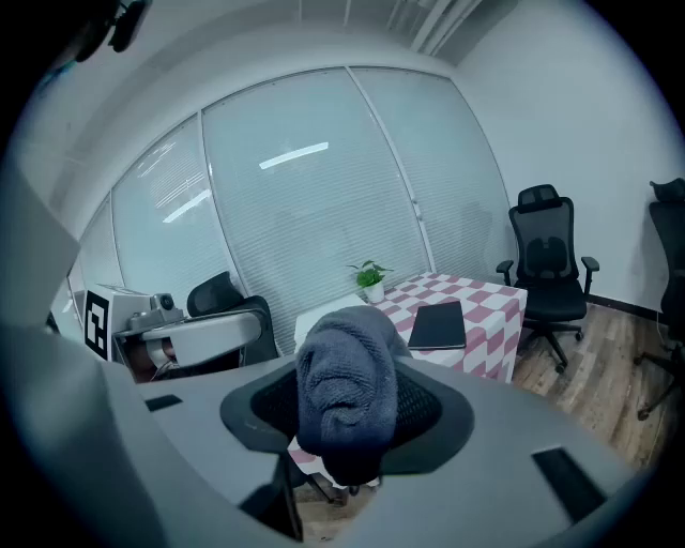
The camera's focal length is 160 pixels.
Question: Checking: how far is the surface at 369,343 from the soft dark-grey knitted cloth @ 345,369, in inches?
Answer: Approx. 0.7 in.

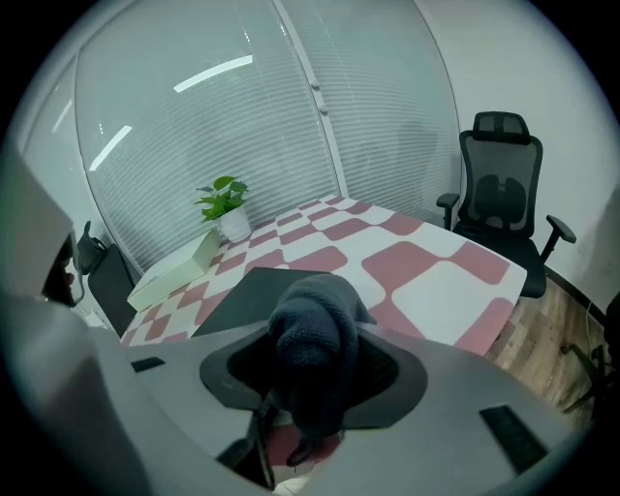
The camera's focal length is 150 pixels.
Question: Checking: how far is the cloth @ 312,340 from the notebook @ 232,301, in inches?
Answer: Approx. 6.3 in.

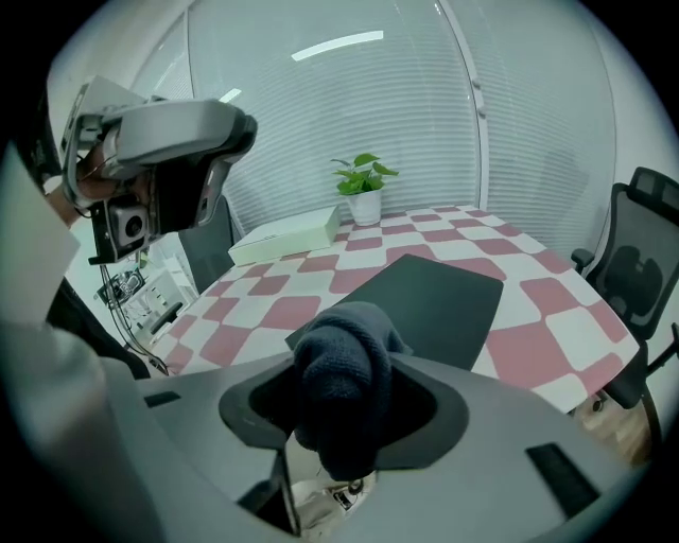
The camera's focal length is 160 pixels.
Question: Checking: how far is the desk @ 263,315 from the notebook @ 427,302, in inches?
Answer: Approx. 8.7 in.

